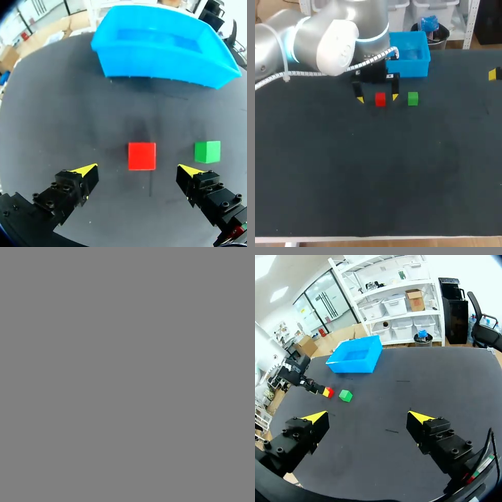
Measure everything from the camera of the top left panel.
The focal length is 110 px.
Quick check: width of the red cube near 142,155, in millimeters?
30 millimeters
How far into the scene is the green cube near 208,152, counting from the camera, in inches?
4.7 inches
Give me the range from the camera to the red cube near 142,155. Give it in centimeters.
11.2 centimeters
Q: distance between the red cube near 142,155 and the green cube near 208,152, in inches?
3.5 inches
